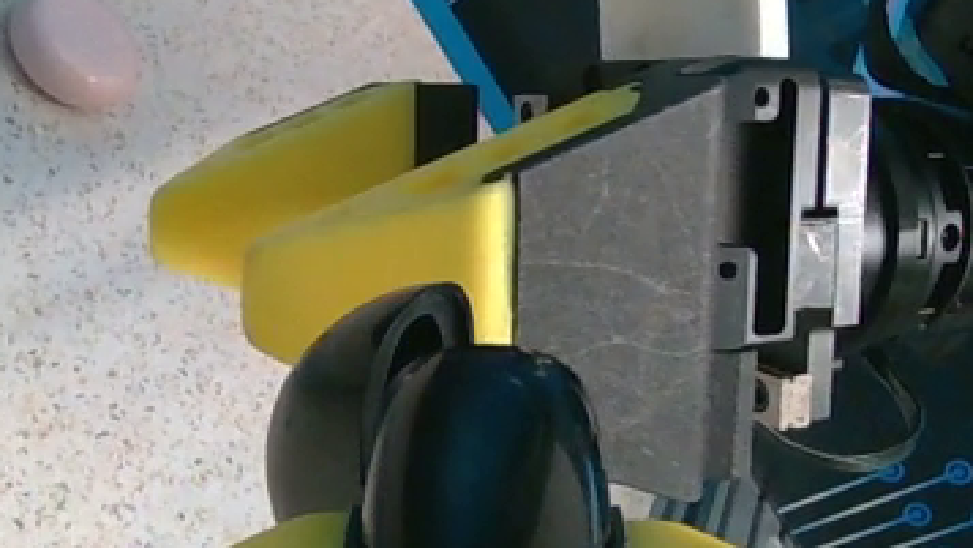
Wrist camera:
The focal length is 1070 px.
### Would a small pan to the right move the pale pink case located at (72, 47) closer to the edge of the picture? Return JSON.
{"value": "yes"}

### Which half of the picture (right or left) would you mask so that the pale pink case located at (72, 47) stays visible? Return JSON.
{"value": "right"}

